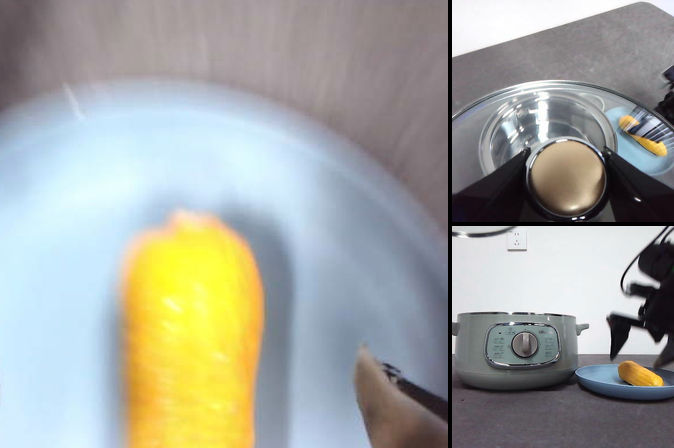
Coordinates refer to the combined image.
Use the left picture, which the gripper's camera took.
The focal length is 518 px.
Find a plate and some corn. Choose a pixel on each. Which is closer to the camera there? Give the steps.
Plate: pixel (8, 261), depth ≈ 17.9 cm
Corn: pixel (190, 400), depth ≈ 12.8 cm
Comparison: 12.8 < 17.9
Closer to the camera: corn
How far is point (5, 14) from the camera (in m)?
0.20
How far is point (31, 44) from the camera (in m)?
0.20
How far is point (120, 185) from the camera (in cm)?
17.3
